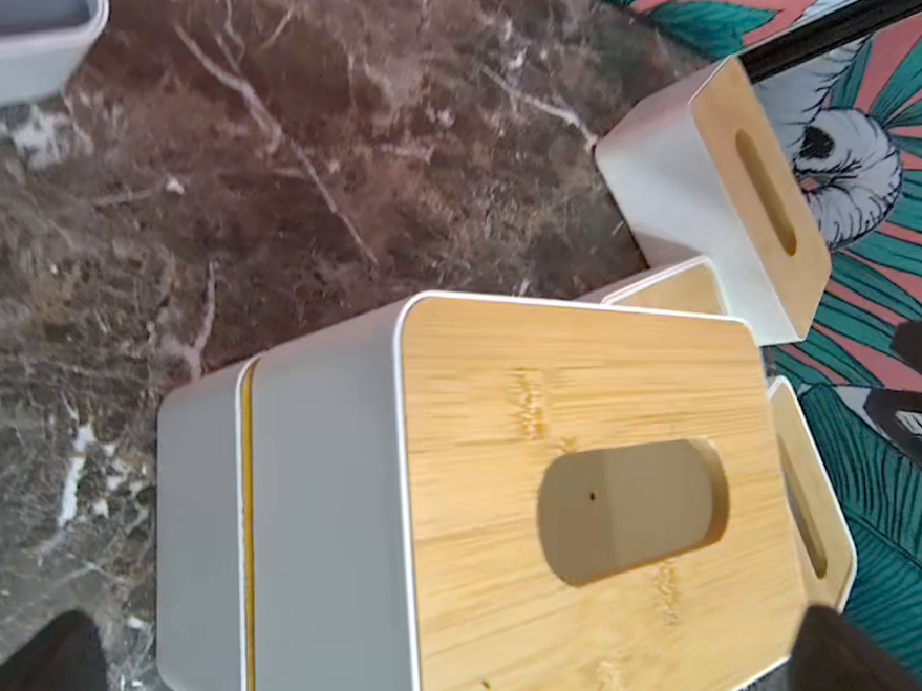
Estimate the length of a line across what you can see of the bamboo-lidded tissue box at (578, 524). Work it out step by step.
Physical size ≈ 22.2 cm
Edges: (253, 632), (781, 458)
Size in pixels = sqrt((781 - 253)^2 + (632 - 458)^2) = 556 px
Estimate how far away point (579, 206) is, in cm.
57.9
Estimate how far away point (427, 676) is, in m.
0.173
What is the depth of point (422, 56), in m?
0.500
